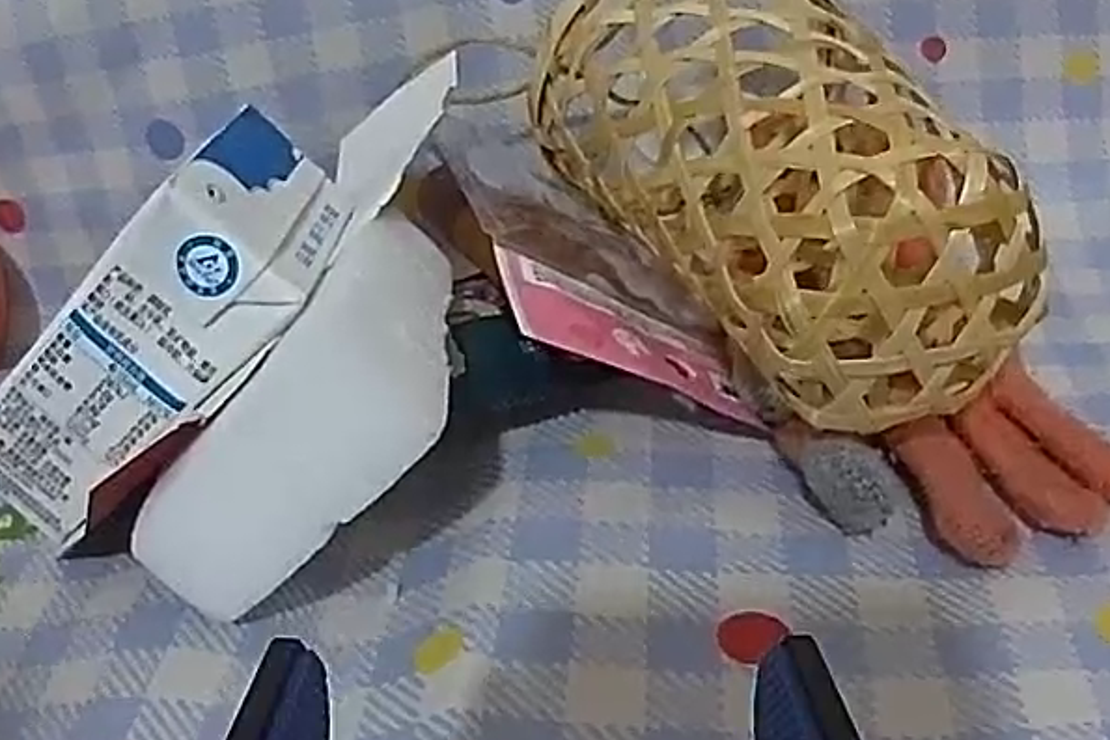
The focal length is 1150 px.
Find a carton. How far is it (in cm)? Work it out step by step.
Position in the image: (172, 349)
Opposite edges: (137, 211), (284, 330)
Apparent size = sqrt((284 - 137)^2 + (330 - 211)^2) = 189 px
True size: about 4.2 cm
Depth = focal length * true size / apparent size = 1150 * 4.2 / 189 = 25.6 cm
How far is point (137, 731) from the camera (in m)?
0.218
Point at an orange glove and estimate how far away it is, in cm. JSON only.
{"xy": [1030, 479], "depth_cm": 25.7}
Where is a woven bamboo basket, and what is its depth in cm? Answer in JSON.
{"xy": [788, 200], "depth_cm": 22.7}
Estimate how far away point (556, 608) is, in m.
0.242
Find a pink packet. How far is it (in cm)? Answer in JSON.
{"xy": [601, 312], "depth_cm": 27.3}
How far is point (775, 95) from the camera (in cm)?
23.7
